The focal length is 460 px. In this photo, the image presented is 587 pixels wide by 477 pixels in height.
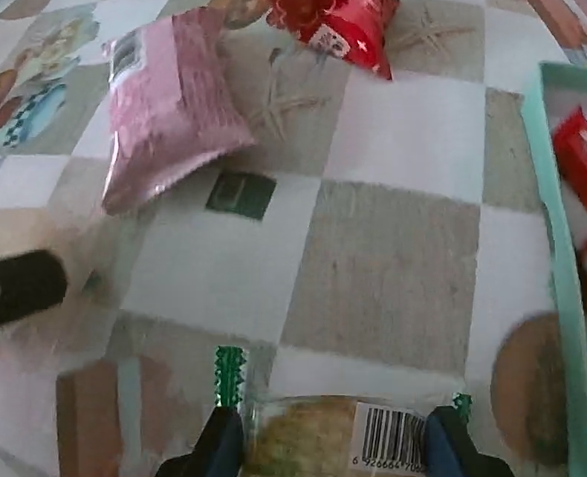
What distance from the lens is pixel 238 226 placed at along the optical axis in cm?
16.8

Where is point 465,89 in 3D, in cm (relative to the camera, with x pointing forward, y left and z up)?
(18.7, -7.5, 6.9)

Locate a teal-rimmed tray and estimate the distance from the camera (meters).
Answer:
(561, 236), 0.123 meters

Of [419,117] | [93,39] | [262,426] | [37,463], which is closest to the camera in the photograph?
[262,426]

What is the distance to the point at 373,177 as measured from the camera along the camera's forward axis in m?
0.170

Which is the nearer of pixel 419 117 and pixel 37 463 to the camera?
pixel 37 463

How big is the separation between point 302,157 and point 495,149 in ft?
0.256

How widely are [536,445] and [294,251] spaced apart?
0.341 ft

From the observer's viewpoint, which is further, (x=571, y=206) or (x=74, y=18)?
(x=74, y=18)

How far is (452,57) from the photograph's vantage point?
19.7cm

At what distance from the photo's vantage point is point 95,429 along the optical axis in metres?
0.139

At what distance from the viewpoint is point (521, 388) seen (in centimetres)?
12.6

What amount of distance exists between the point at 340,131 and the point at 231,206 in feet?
0.176

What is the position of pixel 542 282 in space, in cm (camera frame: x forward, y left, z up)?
(14.2, -8.6, -1.3)

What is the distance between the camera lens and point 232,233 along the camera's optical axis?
166 millimetres

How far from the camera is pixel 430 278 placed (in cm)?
14.8

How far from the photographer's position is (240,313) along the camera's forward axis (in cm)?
15.2

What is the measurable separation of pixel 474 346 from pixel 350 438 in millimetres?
54
